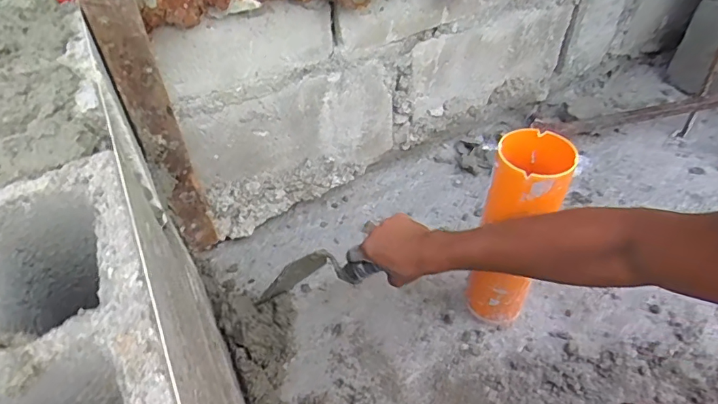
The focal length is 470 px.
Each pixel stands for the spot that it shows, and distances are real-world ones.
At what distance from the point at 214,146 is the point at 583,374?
0.62 metres

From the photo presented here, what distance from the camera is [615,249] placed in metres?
0.41

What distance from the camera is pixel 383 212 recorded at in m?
0.85

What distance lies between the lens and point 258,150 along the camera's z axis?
77.2cm

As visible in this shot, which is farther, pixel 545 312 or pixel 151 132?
pixel 545 312

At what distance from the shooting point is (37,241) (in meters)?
0.28

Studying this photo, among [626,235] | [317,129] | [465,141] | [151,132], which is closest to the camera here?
[626,235]

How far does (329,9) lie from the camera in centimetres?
68.0

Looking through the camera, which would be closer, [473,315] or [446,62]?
[473,315]

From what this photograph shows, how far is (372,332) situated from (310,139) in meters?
0.34

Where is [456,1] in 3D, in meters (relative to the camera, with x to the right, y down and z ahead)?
(0.159, -0.328, 0.762)

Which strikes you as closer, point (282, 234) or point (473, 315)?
point (473, 315)

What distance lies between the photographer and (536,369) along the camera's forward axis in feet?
2.07

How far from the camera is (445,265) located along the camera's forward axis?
0.53 meters

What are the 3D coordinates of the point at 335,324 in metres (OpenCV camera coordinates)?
(-0.035, 0.182, 0.694)

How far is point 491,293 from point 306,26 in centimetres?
45.8

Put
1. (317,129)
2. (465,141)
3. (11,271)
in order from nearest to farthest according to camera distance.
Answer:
(11,271) < (317,129) < (465,141)

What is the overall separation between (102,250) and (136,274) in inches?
1.12

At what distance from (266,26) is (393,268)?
374 mm

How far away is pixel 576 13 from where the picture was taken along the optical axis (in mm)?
948

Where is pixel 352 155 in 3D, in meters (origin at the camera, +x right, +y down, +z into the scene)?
(-0.012, -0.087, 0.876)

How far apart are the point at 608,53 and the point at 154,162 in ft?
3.31

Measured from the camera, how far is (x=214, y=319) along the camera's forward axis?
67.9cm
